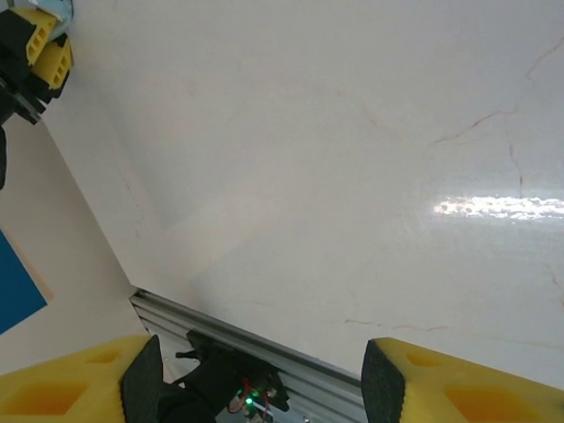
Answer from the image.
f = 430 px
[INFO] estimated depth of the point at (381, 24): 22 cm
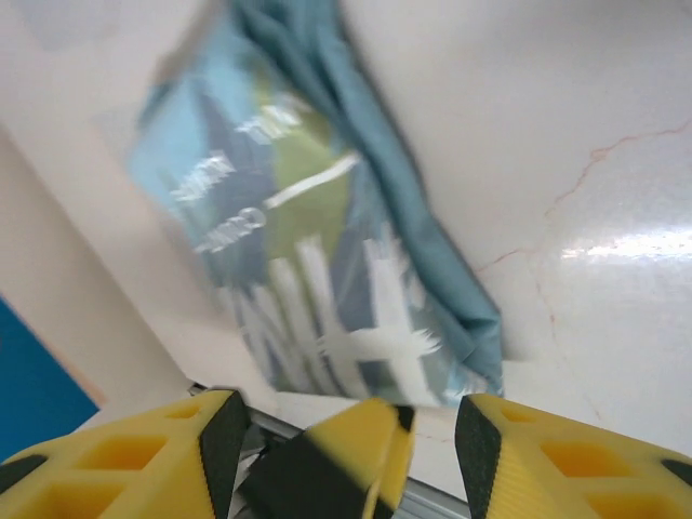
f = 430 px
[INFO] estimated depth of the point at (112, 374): 70 cm
